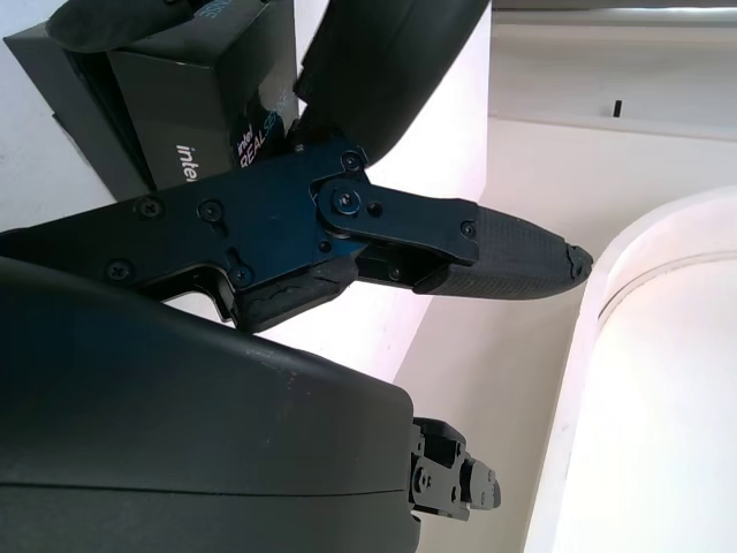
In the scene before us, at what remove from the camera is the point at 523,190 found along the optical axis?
0.95 meters

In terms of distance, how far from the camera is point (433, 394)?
0.76 meters

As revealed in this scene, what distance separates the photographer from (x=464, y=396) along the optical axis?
74.8 cm

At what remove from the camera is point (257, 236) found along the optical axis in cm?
8.1

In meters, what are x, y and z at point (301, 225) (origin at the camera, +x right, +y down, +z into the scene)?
(-0.014, -0.010, 0.085)

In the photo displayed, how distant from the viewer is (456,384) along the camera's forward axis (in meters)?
0.76

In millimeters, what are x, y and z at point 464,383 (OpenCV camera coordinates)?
(145, 177, 759)

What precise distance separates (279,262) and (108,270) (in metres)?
0.03

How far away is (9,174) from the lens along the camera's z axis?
0.594 ft

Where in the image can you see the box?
[174,104]

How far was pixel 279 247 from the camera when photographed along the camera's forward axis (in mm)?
82

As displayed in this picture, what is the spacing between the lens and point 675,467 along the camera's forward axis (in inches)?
23.64
